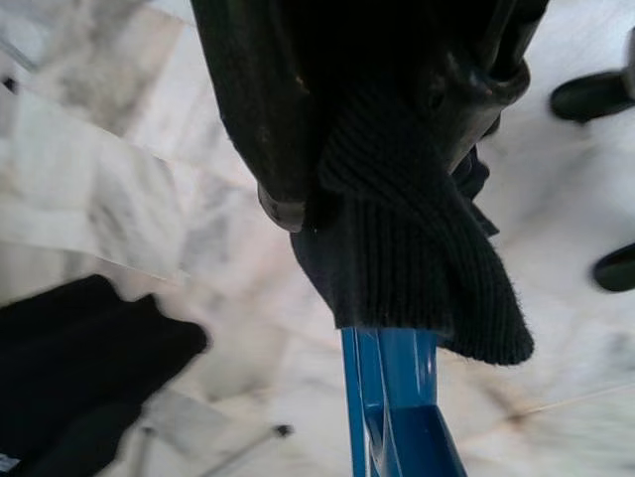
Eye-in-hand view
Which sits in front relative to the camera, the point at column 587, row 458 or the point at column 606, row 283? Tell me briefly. The point at column 606, row 283 is nearer.
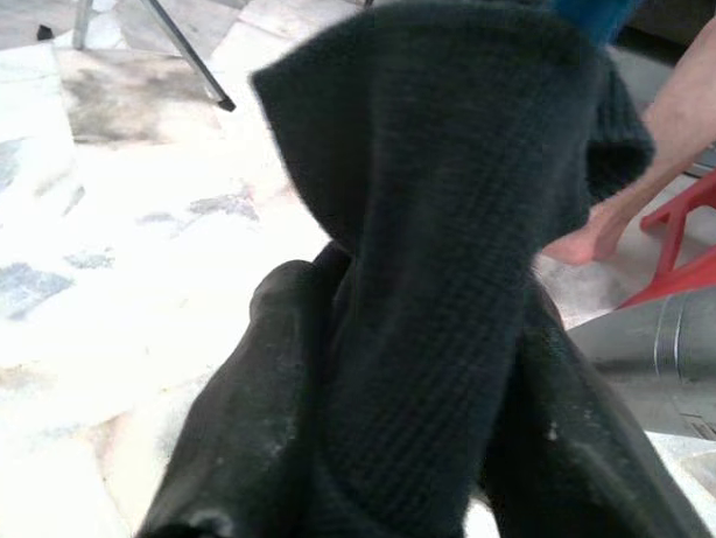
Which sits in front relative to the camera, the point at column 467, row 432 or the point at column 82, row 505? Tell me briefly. The point at column 467, row 432 is nearer.
